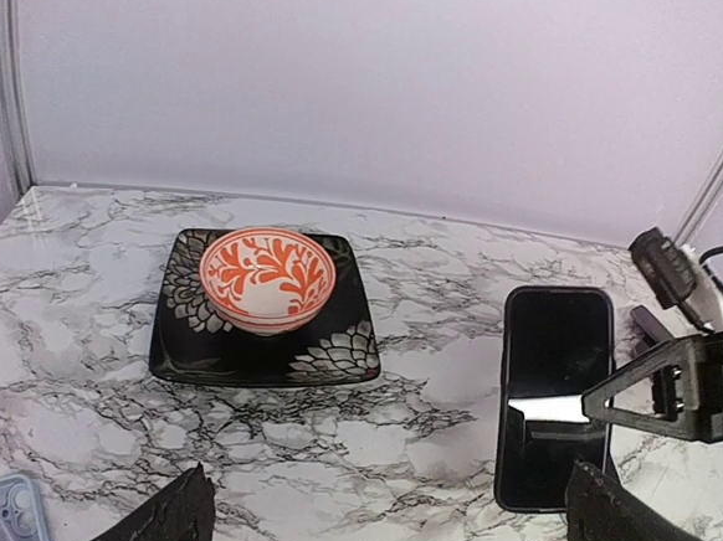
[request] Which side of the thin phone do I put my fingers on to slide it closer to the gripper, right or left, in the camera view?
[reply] right
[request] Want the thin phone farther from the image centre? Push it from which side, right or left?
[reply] left
